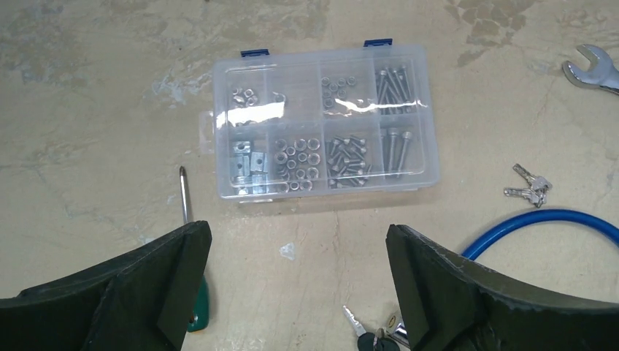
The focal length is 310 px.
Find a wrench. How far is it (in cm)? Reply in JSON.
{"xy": [598, 78], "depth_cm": 32.1}
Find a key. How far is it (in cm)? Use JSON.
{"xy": [538, 182], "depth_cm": 31.4}
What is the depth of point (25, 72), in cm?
34.5
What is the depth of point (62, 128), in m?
0.34
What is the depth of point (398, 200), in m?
0.32
